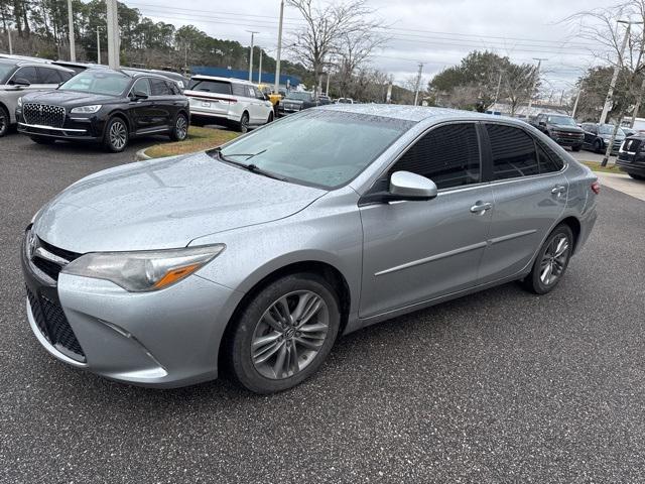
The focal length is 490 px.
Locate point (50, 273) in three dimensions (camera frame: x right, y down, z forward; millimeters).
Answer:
(-1317, 154, 2352)

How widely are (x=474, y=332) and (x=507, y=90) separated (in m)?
37.5

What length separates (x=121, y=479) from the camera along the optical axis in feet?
6.74

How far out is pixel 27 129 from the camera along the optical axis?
356 inches

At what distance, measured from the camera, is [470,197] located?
3.38m

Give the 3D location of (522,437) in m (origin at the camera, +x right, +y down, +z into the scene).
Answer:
(1.06, 1.03, 2.56)

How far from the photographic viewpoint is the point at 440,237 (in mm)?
3201

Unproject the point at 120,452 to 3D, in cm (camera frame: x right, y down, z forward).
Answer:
(-92, 95, 220)

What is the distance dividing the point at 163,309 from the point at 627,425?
8.52ft

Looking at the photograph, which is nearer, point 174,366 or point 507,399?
point 174,366

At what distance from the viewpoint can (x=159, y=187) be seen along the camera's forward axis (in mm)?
2875

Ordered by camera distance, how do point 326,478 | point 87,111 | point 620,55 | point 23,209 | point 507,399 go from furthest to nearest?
1. point 620,55
2. point 87,111
3. point 23,209
4. point 507,399
5. point 326,478

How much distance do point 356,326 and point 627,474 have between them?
1551 millimetres

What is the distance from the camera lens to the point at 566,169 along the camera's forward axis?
4301 mm

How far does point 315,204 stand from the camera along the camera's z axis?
2664 mm

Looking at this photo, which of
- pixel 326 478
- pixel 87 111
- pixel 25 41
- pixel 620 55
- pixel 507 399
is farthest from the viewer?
pixel 25 41

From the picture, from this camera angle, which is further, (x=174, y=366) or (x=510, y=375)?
(x=510, y=375)

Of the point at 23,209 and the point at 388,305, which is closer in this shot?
the point at 388,305

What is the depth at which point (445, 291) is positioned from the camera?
346cm

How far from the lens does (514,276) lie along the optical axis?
4.09m

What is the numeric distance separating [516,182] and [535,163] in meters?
0.42

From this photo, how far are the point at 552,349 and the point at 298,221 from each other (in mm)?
2231

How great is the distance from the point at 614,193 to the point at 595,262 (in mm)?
6948
